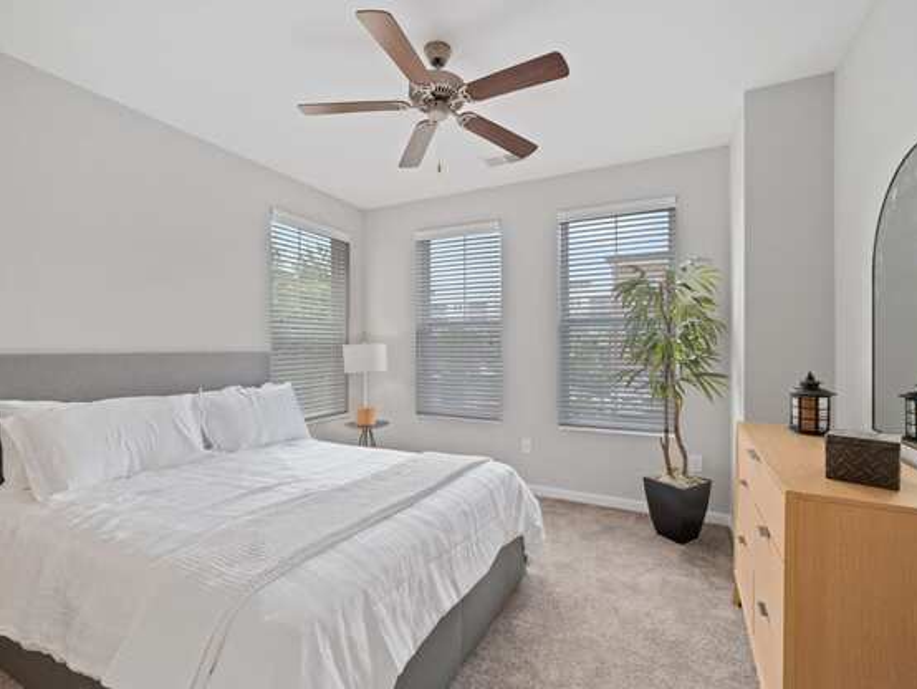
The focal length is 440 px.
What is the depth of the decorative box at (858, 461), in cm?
120.1
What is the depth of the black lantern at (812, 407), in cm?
183.5
